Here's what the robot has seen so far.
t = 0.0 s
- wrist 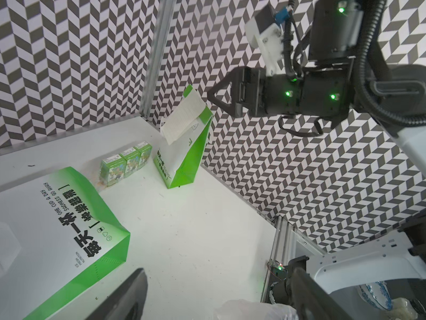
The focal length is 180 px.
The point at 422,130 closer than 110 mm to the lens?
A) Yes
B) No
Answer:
B) No
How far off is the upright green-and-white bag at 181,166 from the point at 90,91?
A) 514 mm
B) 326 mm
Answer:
B) 326 mm
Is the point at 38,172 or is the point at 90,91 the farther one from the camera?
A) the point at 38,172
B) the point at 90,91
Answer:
B) the point at 90,91
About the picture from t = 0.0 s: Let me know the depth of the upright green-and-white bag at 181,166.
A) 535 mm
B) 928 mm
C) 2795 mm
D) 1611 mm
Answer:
A) 535 mm
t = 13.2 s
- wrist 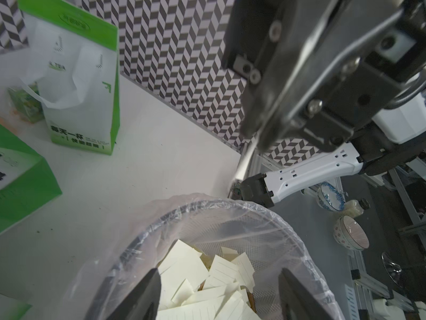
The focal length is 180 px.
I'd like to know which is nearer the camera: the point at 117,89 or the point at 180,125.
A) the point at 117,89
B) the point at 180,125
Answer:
A) the point at 117,89
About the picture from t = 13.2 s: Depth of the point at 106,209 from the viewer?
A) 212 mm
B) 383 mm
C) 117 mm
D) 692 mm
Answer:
B) 383 mm
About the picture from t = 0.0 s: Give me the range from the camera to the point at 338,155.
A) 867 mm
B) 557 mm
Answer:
B) 557 mm
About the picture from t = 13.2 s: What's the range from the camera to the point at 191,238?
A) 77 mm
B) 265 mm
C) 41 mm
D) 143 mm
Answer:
B) 265 mm
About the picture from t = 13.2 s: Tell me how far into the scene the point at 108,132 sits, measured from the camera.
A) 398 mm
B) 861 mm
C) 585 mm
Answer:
A) 398 mm
